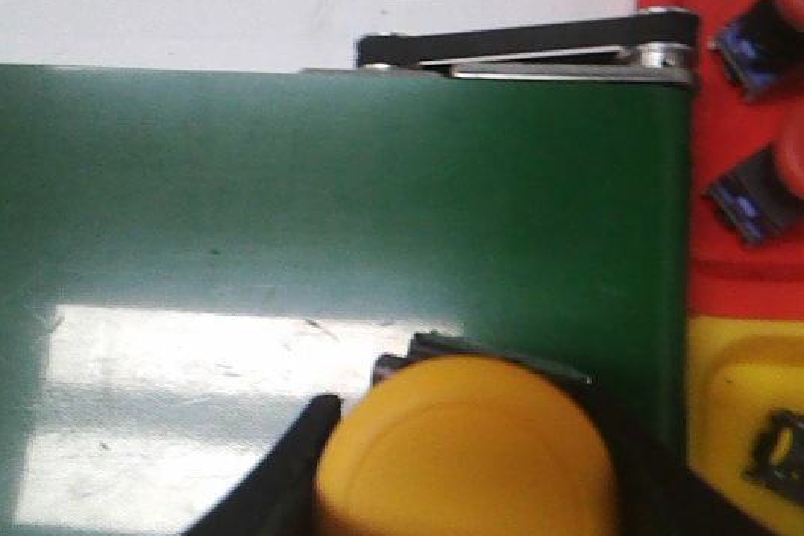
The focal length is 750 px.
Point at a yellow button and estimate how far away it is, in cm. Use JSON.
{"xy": [467, 492], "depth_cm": 8.3}
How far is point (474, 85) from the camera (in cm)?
24.0
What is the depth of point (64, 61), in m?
0.33
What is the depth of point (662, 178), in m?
0.23
